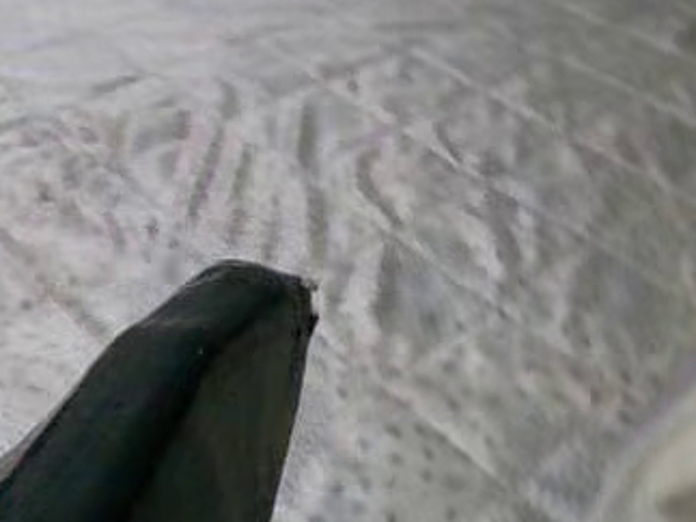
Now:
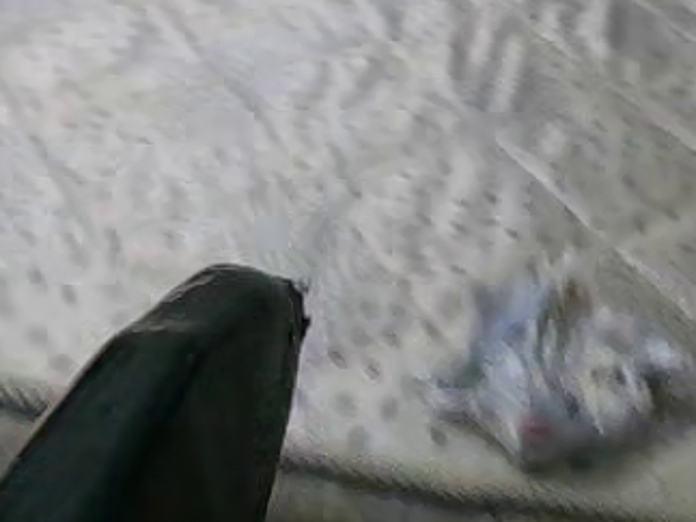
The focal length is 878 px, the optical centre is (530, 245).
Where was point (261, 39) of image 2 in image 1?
[5, 408]
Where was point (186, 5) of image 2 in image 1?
out of view
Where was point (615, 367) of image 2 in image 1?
out of view
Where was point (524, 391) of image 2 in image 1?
out of view
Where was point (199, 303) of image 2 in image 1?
on the gripper
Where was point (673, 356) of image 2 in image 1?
out of view
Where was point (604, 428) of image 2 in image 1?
out of view
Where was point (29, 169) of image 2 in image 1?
out of view
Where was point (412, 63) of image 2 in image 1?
hidden
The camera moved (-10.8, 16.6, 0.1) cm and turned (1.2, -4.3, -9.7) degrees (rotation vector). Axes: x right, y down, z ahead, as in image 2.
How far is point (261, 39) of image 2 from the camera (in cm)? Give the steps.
Match in image 1: (5, 408)
Lens distortion: small
With the camera's turn undone = (5, 408) rotated by (-1.2, 4.3, 9.7) degrees = (69, 338)
Disparity in y = 338 − 39 = 299 px
Pixels from centre = 338 − 245 = 93 px
Depth = (focal length × move down − pixels from centre × move ahead) / disparity = (878 × 16.6 − 93 × 0.1) / 299 = (14574.8 − 9.3) / 299 = 14565.5 / 299 = 48.7 cm
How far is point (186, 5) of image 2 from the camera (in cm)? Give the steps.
Match in image 1: out of view, so can't triangulate
Depth ≈ 50.3 cm
